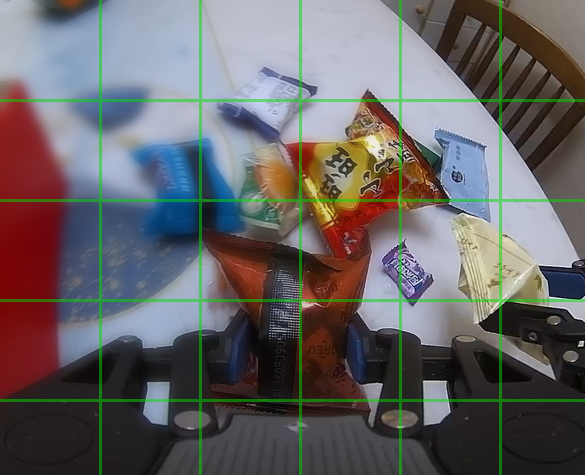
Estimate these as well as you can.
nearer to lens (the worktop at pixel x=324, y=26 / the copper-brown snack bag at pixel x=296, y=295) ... copper-brown snack bag
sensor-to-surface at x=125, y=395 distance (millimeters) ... 67
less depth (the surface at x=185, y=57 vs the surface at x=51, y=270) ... surface at x=51, y=270
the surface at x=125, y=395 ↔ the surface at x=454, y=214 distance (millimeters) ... 291
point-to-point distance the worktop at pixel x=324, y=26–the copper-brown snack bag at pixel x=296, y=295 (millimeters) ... 441
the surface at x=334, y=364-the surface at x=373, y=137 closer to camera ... surface at x=334, y=364
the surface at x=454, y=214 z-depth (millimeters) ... 289
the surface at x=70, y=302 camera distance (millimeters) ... 205
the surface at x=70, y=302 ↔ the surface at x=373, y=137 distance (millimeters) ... 235
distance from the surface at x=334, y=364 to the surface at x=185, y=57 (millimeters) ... 368
